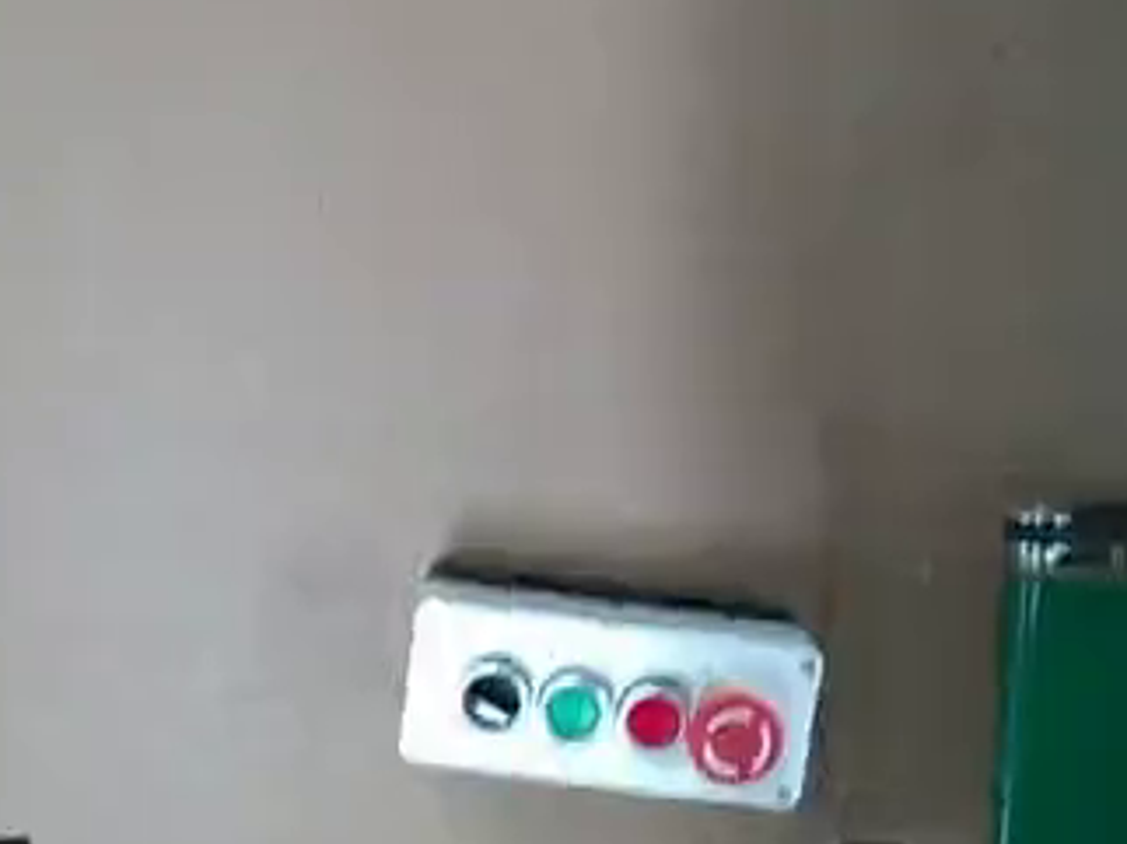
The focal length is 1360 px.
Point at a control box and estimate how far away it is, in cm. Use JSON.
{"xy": [547, 684], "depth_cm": 56.4}
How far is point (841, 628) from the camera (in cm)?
62.9
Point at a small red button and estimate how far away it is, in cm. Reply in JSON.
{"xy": [733, 730], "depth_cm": 55.4}
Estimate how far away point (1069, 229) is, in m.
0.603
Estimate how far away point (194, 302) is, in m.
0.607
